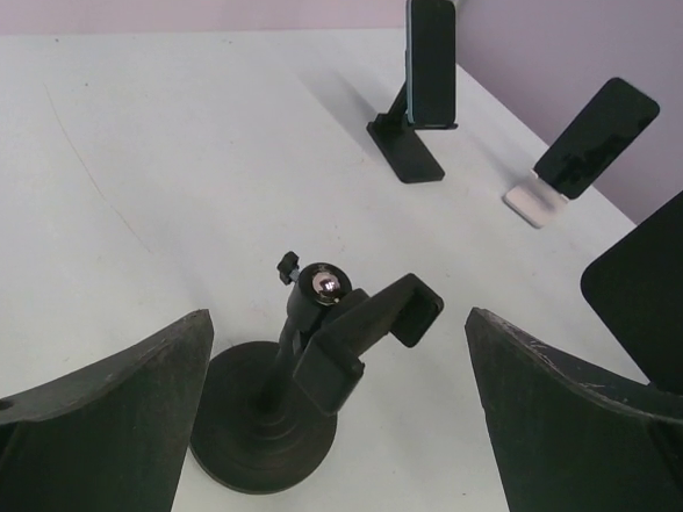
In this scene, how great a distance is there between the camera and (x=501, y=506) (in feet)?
1.183

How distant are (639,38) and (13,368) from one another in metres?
0.873

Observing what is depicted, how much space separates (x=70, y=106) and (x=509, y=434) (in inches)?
21.18

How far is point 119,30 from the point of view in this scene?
0.589 m

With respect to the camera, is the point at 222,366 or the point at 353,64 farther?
the point at 353,64

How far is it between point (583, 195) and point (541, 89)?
24.3 cm

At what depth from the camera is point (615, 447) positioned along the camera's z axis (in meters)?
0.068

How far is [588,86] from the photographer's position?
2.468 feet

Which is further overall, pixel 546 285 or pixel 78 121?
pixel 546 285

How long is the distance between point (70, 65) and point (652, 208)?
0.858 m

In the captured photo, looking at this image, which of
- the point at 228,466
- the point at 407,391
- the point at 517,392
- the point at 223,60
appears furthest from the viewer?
the point at 223,60

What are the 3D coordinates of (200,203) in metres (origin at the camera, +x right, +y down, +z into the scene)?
(-0.142, -0.052, 0.455)

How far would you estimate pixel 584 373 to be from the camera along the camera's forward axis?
3.51 inches

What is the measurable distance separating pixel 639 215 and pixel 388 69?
19.01 inches

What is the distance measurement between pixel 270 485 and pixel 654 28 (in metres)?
0.792

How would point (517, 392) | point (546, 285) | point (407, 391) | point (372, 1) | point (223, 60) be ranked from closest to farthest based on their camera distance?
1. point (517, 392)
2. point (407, 391)
3. point (546, 285)
4. point (223, 60)
5. point (372, 1)

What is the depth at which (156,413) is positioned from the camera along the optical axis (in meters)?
0.105

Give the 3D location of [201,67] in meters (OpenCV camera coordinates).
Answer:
(-0.185, -0.248, 0.596)

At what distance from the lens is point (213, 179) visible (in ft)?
1.576

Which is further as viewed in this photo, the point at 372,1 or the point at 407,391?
the point at 372,1

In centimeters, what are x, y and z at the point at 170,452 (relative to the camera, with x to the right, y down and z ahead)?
(-4.3, 4.9, 11.3)

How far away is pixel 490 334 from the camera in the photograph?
12.5 centimetres

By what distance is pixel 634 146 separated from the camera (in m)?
0.723
